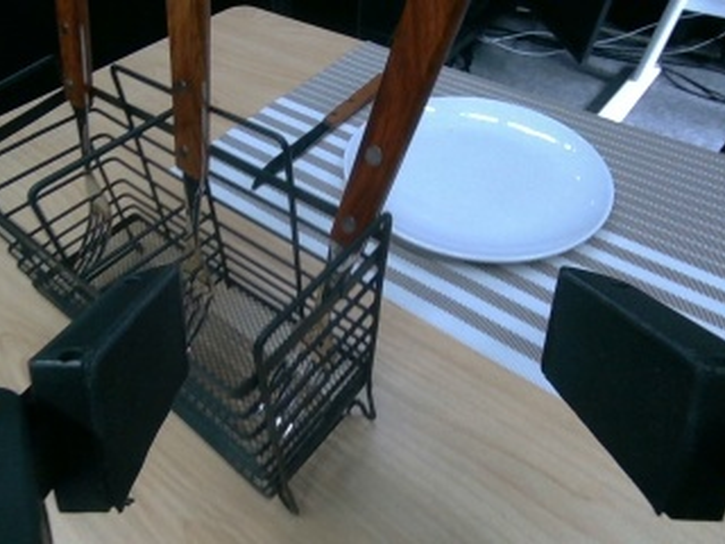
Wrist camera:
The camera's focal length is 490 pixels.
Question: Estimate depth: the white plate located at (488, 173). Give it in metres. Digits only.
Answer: 0.407

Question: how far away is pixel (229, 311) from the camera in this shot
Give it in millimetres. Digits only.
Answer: 312

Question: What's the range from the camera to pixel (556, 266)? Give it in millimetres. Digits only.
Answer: 349

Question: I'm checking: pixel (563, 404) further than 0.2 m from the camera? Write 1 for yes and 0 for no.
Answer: 1

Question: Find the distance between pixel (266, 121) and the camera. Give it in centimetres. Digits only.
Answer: 45.7

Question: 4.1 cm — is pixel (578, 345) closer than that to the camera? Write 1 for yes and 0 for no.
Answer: 0

